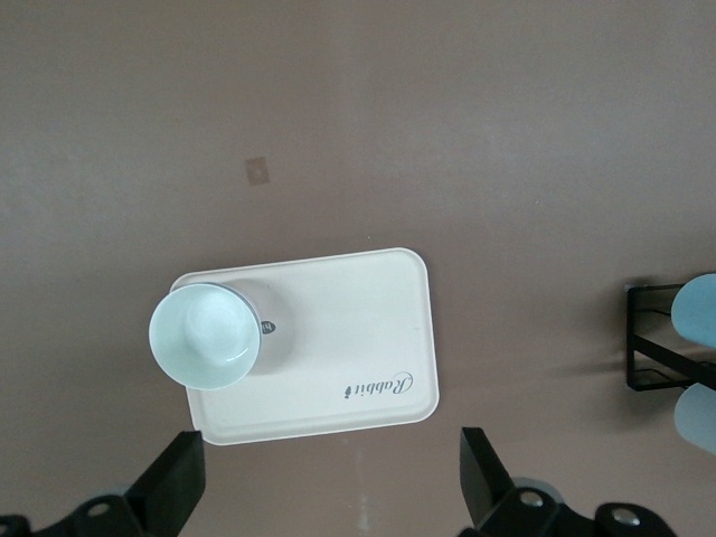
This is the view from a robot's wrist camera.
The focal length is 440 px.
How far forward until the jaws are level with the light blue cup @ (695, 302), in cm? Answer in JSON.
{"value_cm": 28}

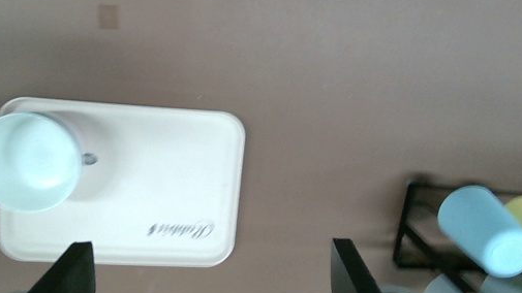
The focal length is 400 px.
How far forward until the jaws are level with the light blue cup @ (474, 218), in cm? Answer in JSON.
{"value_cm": 30}

